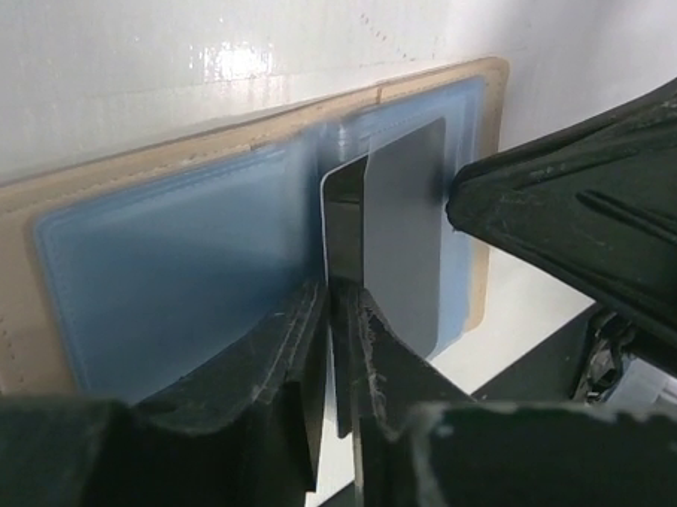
Operator: Which sideways direction is away from the card holder @ (167, 254) for the gripper, left or right?
Robot: Right
Operator: Moving the gripper left: does that take it toward the grey card @ (398, 224)?
Robot: No
